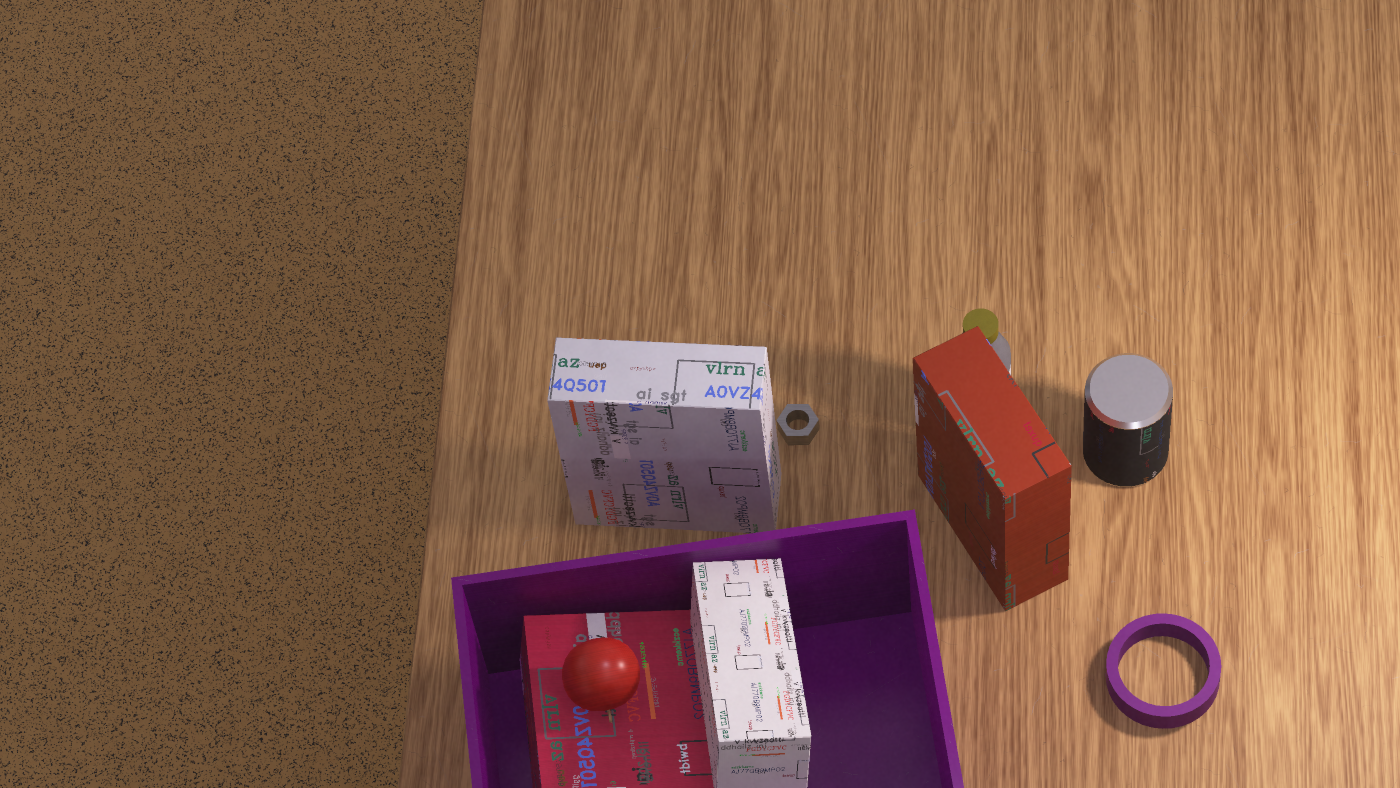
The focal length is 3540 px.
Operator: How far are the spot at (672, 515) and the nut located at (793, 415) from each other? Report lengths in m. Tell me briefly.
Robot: roughly 0.15 m
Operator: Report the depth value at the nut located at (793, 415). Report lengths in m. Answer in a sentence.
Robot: It's 3.11 m away.
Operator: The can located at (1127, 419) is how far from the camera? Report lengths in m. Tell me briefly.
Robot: About 2.97 m from the camera.
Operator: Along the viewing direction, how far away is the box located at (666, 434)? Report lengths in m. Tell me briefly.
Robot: Around 2.92 m.
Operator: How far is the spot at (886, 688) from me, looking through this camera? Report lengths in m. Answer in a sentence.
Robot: It's roughly 2.98 m from the lens.
